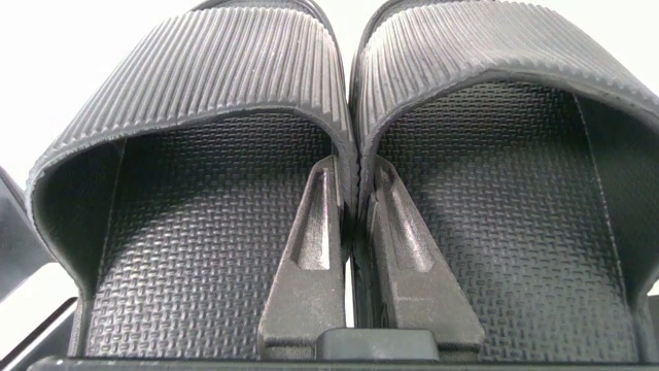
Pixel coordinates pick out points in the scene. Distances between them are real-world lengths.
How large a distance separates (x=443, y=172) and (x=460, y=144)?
1.5cm

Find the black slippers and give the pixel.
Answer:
(196,247)

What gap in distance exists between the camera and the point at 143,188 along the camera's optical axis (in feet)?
0.425

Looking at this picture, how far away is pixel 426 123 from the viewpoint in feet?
0.449

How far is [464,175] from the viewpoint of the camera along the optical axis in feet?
0.430

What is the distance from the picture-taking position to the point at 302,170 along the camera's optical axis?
0.132 metres

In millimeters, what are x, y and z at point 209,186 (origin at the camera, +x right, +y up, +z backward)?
(-47, -1, -134)

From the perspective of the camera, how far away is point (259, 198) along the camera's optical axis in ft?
0.429

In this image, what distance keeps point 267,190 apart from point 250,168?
1.2 centimetres

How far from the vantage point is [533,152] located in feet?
0.442

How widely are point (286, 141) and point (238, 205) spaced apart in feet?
0.103

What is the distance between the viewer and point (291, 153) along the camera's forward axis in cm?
13.5

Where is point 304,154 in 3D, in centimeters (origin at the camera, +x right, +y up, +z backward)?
(-1.0, 1.2, -13.4)

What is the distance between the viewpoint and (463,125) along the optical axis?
0.452 ft
